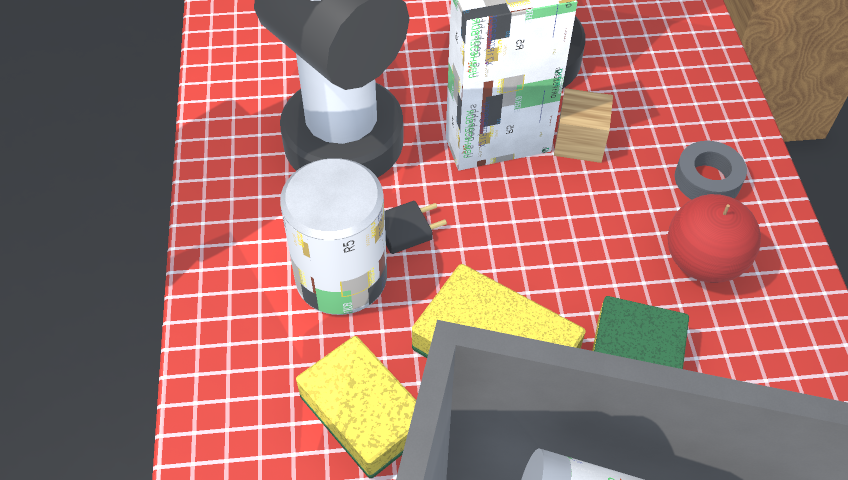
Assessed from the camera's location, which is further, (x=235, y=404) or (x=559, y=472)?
(x=235, y=404)

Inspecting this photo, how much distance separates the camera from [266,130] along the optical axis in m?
0.854

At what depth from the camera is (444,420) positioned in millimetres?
500

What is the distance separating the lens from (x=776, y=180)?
2.702ft

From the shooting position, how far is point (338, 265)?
0.681m

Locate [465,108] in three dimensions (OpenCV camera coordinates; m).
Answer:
(0.034, -0.107, 0.764)

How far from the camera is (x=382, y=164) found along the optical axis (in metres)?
0.809

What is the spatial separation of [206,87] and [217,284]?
0.223 meters

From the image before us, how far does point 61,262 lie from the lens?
1.623 m

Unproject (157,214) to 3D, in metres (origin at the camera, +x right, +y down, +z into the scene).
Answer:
(-0.477, -0.046, 1.684)

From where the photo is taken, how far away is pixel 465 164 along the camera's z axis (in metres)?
0.822

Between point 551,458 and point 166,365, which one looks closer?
point 551,458

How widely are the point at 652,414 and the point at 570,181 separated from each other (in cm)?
36.2

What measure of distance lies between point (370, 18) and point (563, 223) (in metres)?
0.241

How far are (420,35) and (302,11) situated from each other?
0.844 ft

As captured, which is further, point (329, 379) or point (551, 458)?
point (329, 379)

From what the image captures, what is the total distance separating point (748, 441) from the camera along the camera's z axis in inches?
19.23
